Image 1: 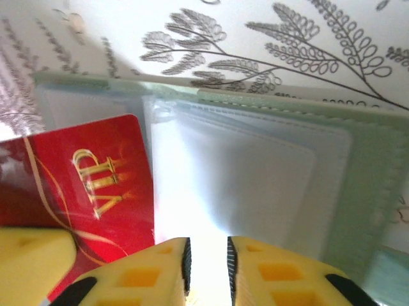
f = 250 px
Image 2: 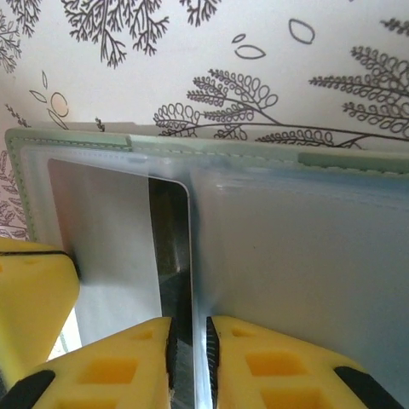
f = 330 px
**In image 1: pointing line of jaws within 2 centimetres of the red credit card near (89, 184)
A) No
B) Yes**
A

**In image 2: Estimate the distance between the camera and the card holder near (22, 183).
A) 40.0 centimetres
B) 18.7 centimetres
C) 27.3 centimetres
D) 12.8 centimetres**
D

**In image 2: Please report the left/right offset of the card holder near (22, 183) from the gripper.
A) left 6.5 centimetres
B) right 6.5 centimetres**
A

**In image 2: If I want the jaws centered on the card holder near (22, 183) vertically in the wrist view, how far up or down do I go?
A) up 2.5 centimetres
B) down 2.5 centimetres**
A

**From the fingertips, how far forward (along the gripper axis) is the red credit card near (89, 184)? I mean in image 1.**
0.9 centimetres.

